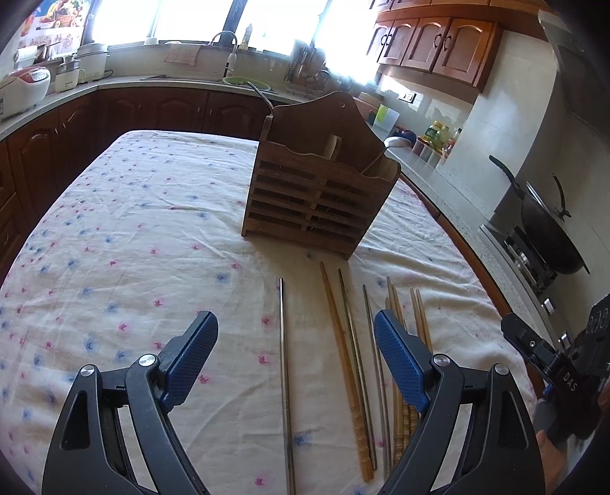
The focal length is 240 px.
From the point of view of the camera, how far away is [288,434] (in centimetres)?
13.2

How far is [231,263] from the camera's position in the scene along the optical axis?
0.24 metres

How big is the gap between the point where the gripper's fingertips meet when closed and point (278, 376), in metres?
0.07

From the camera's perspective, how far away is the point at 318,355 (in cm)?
18.9

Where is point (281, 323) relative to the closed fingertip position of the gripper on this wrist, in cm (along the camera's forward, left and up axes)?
(7.1, 1.0, -3.1)

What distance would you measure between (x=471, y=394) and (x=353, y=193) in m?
0.21

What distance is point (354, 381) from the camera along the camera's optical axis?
17.8cm

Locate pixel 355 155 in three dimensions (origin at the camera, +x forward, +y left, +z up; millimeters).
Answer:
(261, -74, 114)

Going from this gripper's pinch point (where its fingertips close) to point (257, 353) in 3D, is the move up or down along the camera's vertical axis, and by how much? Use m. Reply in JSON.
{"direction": "down", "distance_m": 0.049}

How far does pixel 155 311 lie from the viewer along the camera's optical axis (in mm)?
169

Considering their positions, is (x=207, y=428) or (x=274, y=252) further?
(x=274, y=252)

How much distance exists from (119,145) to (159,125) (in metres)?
0.90

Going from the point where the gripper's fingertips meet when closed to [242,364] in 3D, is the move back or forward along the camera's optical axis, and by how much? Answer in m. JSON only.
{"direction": "forward", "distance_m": 0.033}

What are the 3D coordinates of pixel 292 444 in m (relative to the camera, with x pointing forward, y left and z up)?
(0.126, 0.000, -0.140)

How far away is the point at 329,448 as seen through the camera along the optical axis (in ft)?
0.42

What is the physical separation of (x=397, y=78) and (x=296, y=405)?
6.970ft

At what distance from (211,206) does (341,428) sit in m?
0.29

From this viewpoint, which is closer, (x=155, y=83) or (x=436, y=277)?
(x=436, y=277)

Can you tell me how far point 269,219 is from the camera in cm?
26.2

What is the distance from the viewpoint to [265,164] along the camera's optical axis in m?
0.22

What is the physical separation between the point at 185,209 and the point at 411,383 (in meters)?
0.29

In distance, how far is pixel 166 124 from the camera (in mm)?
1020

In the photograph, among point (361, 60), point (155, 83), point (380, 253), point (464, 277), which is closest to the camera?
point (380, 253)

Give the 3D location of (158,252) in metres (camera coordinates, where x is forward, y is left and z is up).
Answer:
(0.213, 0.138, -0.003)

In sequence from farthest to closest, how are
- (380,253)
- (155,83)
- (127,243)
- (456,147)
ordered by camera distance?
1. (155,83)
2. (456,147)
3. (380,253)
4. (127,243)

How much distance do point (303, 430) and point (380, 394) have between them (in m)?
0.08

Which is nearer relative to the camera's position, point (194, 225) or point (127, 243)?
point (127, 243)
